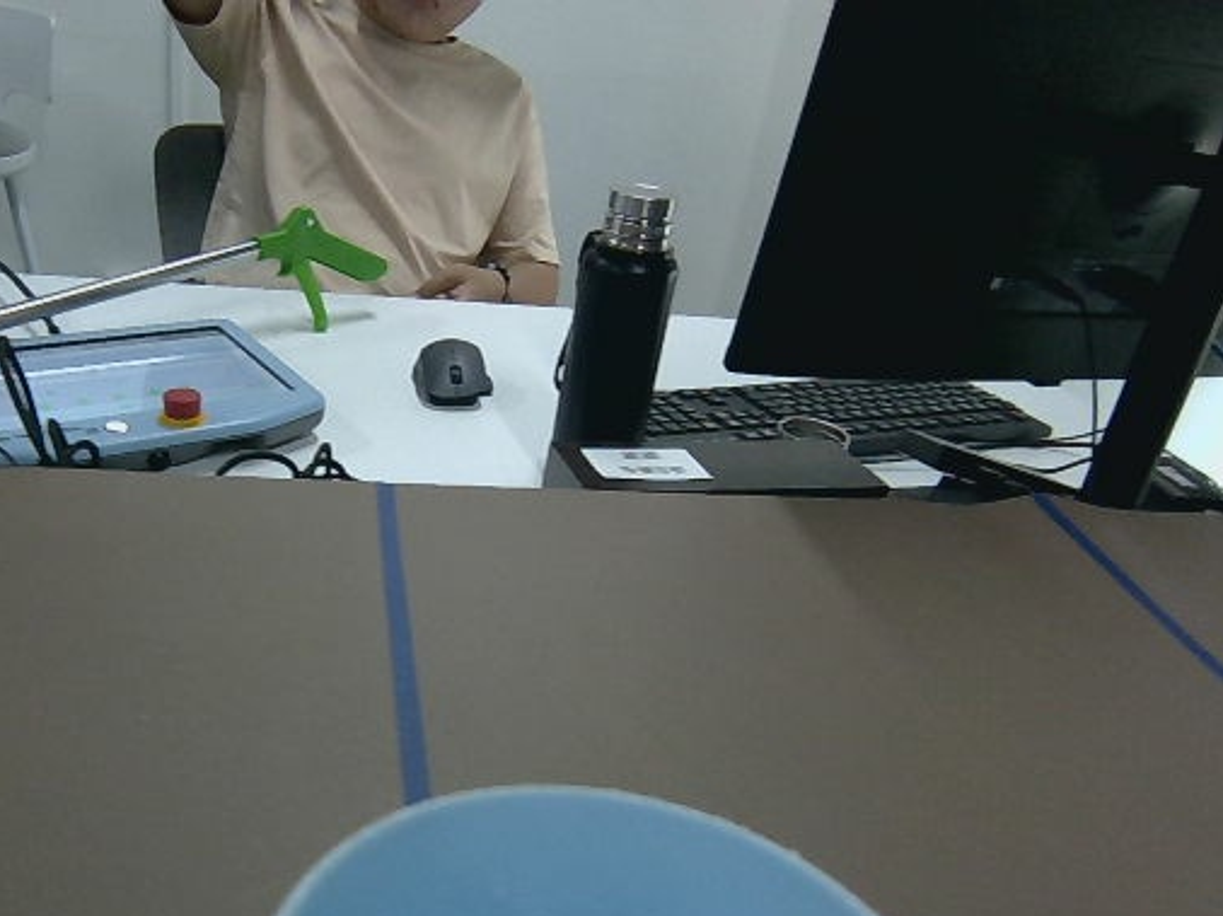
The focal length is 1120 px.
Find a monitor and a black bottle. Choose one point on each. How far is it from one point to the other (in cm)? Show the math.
Monitor: at (999, 206), depth ~ 71.1 cm
Black bottle: at (607, 368), depth ~ 80.6 cm
Difference in the image plane ~ 25.2 cm
Depth difference = 80.6 - 71.1 = 9.5 cm
Straight-line distance = sqrt(difference in the image plane**2 + depth difference**2) = sqrt(25.2**2 + 9.5**2) = 26.9 cm
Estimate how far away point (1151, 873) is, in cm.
40.9
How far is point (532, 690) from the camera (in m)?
0.467
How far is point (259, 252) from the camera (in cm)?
106.1
